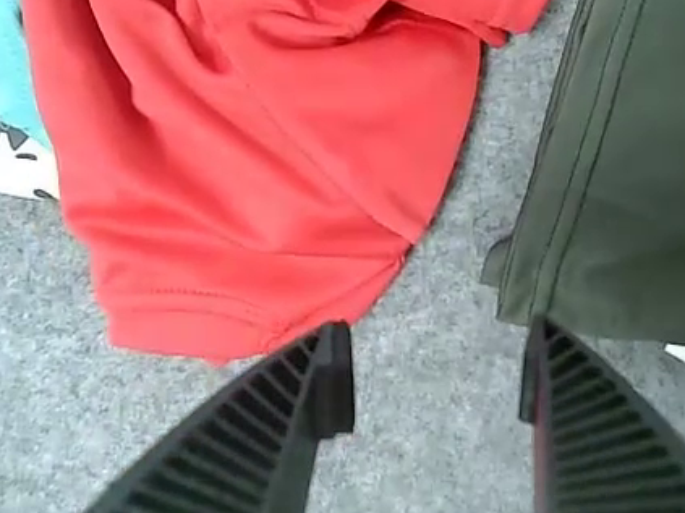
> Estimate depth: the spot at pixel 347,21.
Somewhere near 24.1 cm.
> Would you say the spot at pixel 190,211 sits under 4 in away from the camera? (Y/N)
N
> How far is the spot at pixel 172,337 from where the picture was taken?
Around 27.1 cm.
